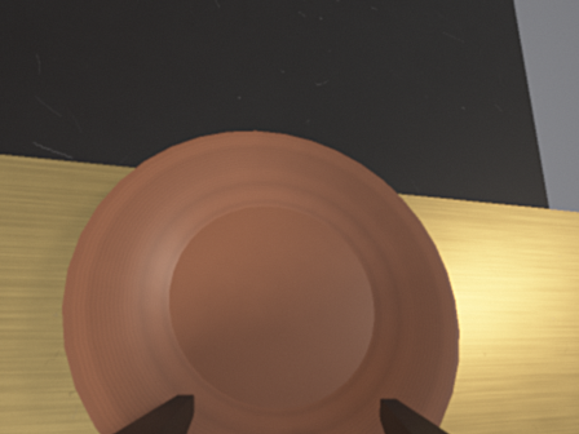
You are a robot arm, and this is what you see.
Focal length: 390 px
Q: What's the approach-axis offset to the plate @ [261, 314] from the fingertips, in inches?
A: 1.3 inches.
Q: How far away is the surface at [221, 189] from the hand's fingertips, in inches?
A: 4.1 inches.
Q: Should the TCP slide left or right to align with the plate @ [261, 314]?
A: Left.
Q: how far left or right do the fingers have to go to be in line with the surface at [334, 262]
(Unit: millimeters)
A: Right 23 millimeters.
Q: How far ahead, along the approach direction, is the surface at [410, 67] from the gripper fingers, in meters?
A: 0.163 meters.
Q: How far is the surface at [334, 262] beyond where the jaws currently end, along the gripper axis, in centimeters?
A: 5.7 centimeters.
